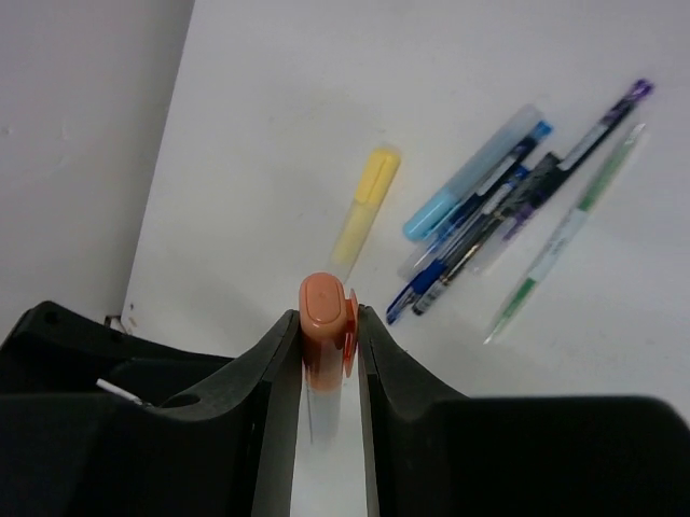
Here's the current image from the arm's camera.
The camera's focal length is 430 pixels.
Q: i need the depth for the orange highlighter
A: ~5.1 inches
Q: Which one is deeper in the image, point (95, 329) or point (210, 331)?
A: point (210, 331)
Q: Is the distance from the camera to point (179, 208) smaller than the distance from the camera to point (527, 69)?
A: no
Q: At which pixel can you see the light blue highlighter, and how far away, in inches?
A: (474, 172), 10.8 inches
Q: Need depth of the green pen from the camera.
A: ~9.7 inches
